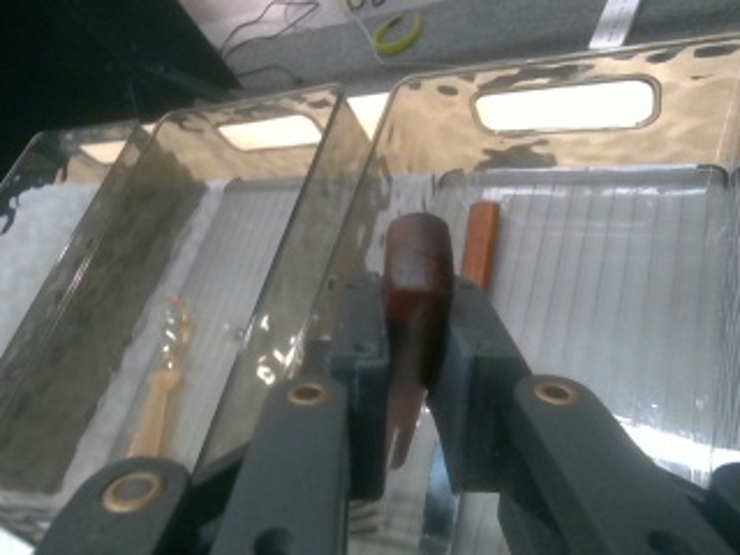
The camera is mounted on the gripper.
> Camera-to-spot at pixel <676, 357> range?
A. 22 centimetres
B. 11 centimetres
A.
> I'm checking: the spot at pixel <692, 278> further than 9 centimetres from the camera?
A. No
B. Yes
B.
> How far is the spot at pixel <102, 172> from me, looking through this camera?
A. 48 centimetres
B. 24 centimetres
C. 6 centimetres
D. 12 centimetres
A.
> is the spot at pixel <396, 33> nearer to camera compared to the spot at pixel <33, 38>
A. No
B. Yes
A.
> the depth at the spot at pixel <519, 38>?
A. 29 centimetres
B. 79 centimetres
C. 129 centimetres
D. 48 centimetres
C.
